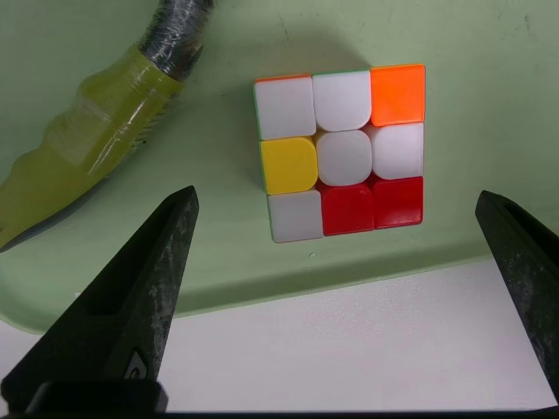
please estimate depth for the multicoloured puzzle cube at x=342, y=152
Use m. 0.122 m
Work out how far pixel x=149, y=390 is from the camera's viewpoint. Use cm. 6.3 cm
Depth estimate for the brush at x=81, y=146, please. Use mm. 144 mm
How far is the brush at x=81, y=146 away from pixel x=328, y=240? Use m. 0.118 m
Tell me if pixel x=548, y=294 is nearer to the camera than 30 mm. No
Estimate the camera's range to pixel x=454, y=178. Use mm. 188 mm
